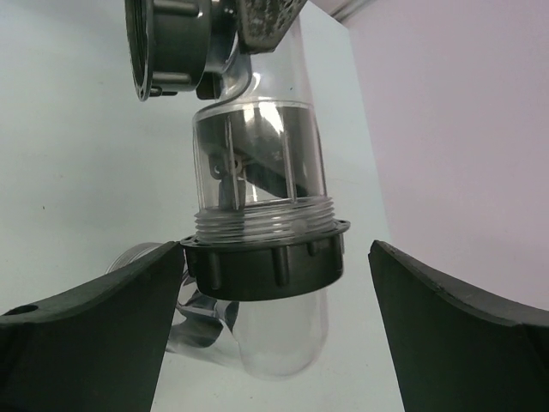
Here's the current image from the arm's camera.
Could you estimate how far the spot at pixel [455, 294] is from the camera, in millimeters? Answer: around 85 mm
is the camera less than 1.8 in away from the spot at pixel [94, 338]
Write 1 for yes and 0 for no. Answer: 0
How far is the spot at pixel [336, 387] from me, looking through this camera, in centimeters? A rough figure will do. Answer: around 51 cm
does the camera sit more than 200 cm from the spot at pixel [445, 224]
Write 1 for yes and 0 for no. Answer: 0
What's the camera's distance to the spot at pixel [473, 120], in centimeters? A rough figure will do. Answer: around 65 cm
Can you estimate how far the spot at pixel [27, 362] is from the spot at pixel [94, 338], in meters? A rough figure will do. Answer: around 0.02 m
